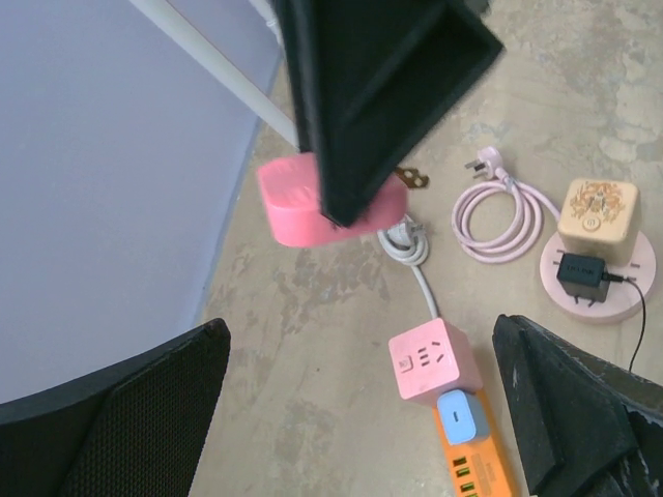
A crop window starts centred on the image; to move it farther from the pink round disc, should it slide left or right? left
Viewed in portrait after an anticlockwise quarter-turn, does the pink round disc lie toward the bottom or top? top
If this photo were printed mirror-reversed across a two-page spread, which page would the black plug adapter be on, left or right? left
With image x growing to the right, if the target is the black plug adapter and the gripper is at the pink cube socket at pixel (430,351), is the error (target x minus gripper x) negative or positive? positive
